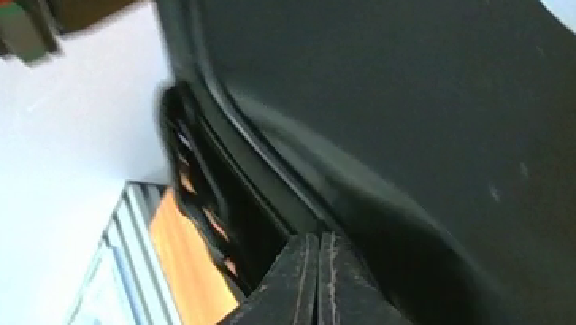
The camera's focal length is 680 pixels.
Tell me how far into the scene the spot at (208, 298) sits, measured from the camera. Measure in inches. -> 21.2 inches
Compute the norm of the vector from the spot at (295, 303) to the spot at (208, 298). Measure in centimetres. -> 45.0 centimetres
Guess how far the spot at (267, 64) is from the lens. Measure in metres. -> 0.148 metres
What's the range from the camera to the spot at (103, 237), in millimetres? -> 715 millimetres
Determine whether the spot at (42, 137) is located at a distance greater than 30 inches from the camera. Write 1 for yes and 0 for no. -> 0
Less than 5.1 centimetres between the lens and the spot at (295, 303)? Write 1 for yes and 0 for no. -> 0
